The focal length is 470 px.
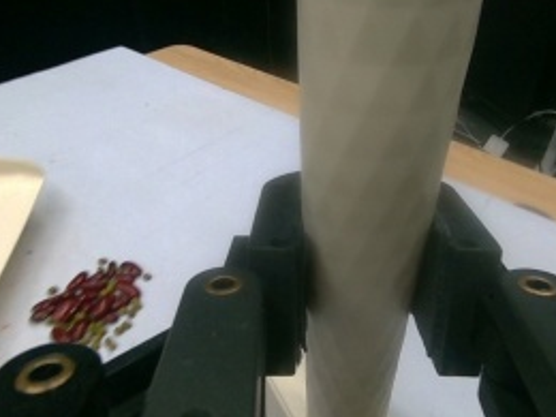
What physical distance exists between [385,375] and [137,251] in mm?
261

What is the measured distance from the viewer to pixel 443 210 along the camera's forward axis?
8.5 centimetres

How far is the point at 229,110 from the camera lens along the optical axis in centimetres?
49.8

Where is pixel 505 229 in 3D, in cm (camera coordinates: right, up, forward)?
(17.6, -1.7, 34.6)

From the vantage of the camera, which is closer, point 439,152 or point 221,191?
point 439,152

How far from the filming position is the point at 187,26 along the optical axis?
1463 millimetres

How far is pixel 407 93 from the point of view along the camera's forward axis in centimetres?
6.1

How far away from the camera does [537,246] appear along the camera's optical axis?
332mm

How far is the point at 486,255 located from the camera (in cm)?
7.3

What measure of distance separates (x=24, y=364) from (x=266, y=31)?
1641 millimetres

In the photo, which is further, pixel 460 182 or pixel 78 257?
pixel 460 182

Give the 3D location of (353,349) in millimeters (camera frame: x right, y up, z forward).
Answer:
(15, -28, 93)

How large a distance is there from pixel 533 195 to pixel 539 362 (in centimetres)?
40.6

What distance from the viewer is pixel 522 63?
59.63 inches

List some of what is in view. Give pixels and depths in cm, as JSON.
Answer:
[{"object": "beans", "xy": [93, 298], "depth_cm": 29.8}]

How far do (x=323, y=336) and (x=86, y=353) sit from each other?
47 millimetres

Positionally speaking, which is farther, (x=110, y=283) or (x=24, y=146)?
(x=24, y=146)

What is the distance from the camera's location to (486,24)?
157.3cm
